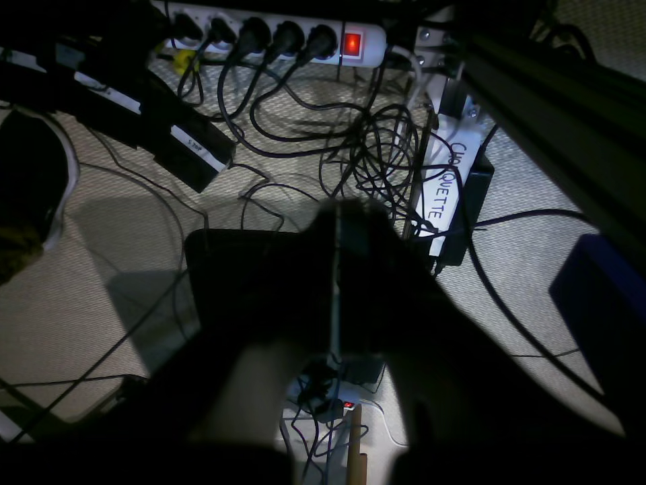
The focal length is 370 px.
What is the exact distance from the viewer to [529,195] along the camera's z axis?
0.687 metres

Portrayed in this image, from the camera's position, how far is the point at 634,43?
0.536 m

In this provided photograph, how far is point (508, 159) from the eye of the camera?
2.152 ft

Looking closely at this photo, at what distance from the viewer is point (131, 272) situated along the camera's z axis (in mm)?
839

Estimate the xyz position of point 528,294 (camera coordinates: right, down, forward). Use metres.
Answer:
(0.473, 0.120, 0.804)

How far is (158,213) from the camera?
752 millimetres

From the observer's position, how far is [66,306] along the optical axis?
91.2 centimetres

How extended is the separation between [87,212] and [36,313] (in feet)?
1.192

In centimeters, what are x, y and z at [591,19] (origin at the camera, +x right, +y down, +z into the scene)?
(41.3, -34.3, 52.8)

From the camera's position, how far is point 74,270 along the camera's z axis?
85.1 cm

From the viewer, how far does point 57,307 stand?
0.918 meters
